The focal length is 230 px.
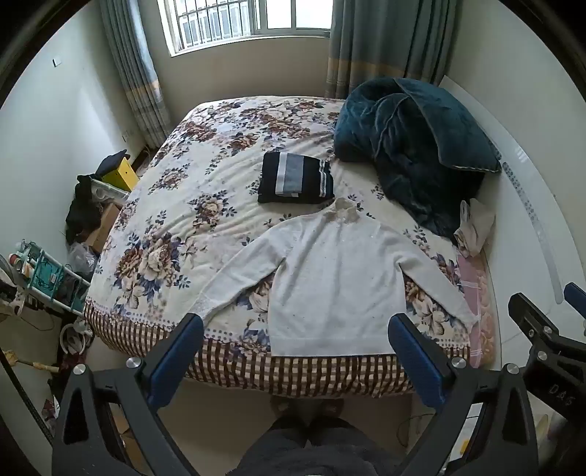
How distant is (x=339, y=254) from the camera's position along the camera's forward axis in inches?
31.45

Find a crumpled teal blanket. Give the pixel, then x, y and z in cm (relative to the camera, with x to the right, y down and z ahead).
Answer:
(414, 147), at (56.2, -47.0, 86.4)

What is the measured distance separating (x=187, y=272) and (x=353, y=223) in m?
0.67

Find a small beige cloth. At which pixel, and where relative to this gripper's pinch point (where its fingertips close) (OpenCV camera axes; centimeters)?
(476,223), offset (85.1, -14.5, 65.5)

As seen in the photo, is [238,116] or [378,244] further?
[238,116]

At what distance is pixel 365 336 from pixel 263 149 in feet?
3.30

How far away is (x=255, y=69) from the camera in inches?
55.50

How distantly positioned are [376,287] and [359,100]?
1019 mm

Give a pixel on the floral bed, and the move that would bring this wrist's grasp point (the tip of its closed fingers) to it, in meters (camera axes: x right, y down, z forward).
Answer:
[182,205], offset (-0.511, -0.227, 0.797)

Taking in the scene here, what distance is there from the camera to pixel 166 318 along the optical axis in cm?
67.1

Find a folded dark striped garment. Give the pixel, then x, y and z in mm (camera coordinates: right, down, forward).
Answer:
(295, 178), at (4, -287, 898)

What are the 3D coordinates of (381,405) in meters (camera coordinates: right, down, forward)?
(0.454, 0.825, 0.894)

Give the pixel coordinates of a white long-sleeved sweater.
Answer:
(330,278)

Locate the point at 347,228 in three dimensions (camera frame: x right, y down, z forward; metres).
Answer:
(0.208, -0.074, 0.861)

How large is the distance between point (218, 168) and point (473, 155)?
123.6 centimetres

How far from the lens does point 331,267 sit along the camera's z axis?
30.26 inches

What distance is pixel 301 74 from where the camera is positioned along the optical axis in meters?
1.43

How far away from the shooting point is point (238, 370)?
0.58 m

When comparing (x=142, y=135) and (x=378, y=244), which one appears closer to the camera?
(x=378, y=244)

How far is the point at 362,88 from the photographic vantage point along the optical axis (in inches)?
40.70

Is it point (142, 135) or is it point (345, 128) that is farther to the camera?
point (142, 135)

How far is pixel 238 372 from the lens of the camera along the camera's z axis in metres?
0.58
